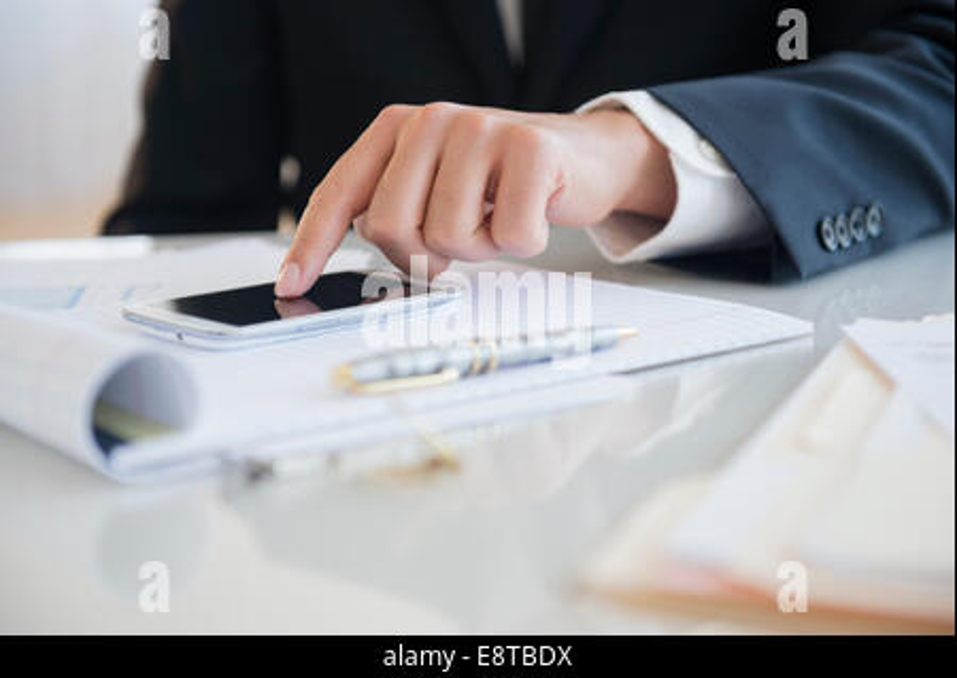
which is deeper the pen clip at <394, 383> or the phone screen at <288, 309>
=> phone screen
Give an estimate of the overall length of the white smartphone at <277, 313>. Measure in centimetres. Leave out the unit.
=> 13.7
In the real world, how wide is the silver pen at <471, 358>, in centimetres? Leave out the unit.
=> 1.2
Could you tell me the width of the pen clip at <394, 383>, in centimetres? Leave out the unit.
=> 0.5
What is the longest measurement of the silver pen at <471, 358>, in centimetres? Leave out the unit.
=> 11.0
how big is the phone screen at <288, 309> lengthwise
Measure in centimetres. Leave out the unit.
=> 11.6
